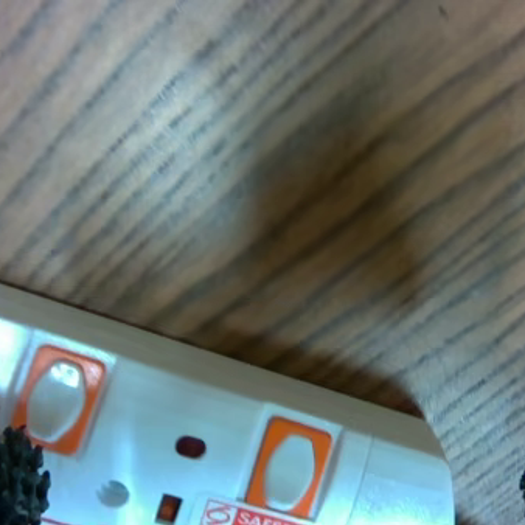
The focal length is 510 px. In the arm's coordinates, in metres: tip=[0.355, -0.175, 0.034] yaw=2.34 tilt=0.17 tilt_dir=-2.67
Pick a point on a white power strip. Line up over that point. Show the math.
White power strip: pixel (218, 460)
Where the gripper would land: (290, 405)
Gap right in the picture ≈ -0.016 m
Gap up in the picture ≈ -0.011 m
Picture right, in the arm's axes = (cos(yaw), sin(yaw)) = (cos(2.34), sin(2.34)) = (-0.696, 0.718)
Picture up, in the arm's axes = (-sin(yaw), cos(yaw)) = (-0.718, -0.696)
Move = gap right * picture right + gap up * picture up = -0.016 * (-0.696, 0.718) + (-0.011) * (-0.718, -0.696) = (0.019, -0.004) m
Goal = tip + move = (0.355, -0.175) + (0.019, -0.004) = (0.374, -0.179) m
Length of the move = sqrt(0.019^2 + (-0.004)^2) = 0.019 m
Lined up already (within 0.02 m)? 0.019 < 0.02, so yes
